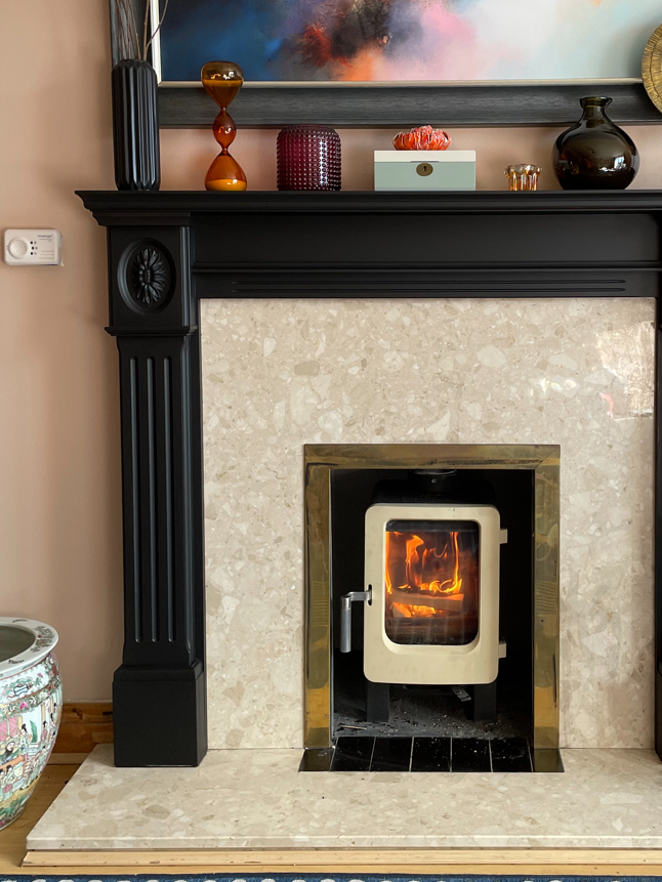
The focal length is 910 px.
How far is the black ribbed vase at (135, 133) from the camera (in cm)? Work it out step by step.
Endpoints: (132, 59), (138, 191)
Real size ≈ 29.9 cm
Apparent size = √((138 − 132)² + (191 − 59)²) = 132 px
Depth = focal length × real size / apparent size = 910 × 29.9 / 132 = 206.1 cm
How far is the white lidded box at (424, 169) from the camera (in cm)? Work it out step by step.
Endpoints: (374, 169), (475, 169)
Real size ≈ 23.0 cm
Apparent size = 475 − 374 = 101 px
Depth = focal length × real size / apparent size = 910 × 23.0 / 101 = 207.2 cm
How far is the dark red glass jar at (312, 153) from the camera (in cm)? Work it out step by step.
Endpoints: (308, 124), (308, 190)
Real size ≈ 15.2 cm
Apparent size = 190 − 124 = 66 px
Depth = focal length × real size / apparent size = 910 × 15.2 / 66 = 209.6 cm
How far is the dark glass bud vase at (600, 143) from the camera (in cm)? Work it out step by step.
Endpoints: (595, 96), (595, 190)
Real size ≈ 21.2 cm
Apparent size = 190 − 96 = 94 px
Depth = focal length × real size / apparent size = 910 × 21.2 / 94 = 205.2 cm
